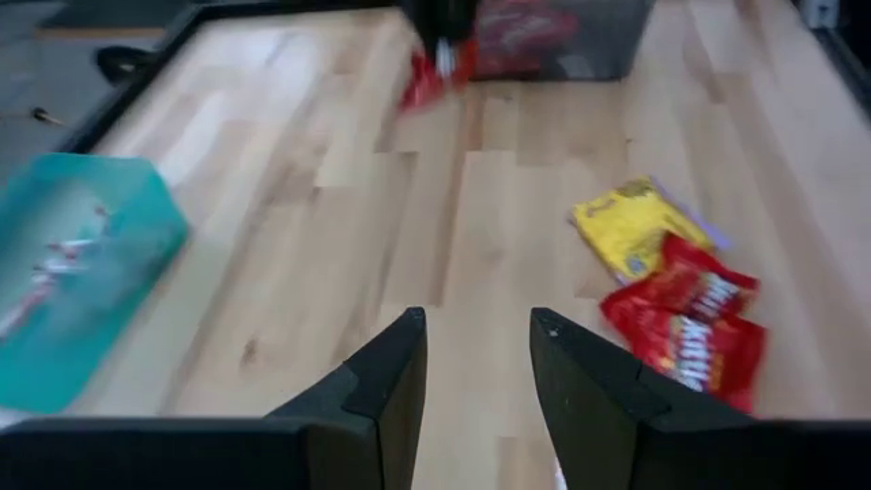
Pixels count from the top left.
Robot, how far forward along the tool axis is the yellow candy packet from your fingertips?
7.7 inches

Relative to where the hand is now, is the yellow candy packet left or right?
right

